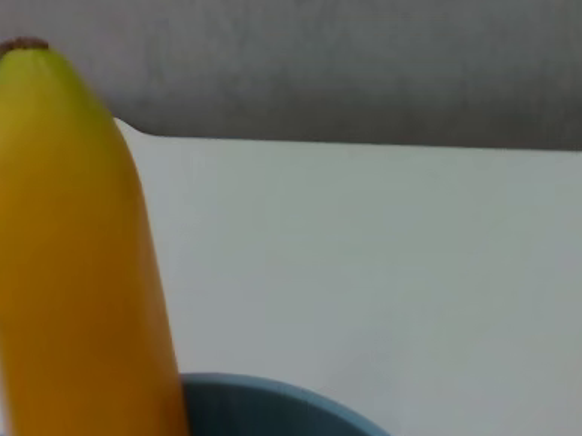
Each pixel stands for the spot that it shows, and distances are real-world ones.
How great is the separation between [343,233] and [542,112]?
0.13 metres

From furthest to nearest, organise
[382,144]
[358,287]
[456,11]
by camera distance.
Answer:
[382,144] > [456,11] > [358,287]

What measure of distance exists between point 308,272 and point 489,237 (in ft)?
0.28

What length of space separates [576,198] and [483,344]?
104mm

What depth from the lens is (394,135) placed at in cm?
52.8

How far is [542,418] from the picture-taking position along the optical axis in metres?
0.34

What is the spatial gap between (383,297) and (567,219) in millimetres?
94

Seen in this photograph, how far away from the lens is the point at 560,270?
15.56 inches

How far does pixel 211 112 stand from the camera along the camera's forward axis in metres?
0.57

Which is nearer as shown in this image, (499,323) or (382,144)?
(499,323)

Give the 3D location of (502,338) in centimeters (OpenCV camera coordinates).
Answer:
(8.5, 4.8, 37.0)

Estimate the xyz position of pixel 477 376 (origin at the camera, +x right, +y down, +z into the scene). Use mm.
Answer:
(72, 61, 357)

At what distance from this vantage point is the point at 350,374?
1.212 ft

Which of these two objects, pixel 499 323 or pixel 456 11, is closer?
pixel 499 323

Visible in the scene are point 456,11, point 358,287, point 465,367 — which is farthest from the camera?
point 456,11

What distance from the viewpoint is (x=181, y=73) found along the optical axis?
56.4 cm

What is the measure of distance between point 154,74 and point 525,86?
231mm

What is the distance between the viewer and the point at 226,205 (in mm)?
484

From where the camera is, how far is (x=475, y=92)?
490 mm

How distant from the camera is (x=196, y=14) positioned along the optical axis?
531mm

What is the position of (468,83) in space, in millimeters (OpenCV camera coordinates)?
(95, -72, 488)

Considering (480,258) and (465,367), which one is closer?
(465,367)

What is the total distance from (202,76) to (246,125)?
41mm
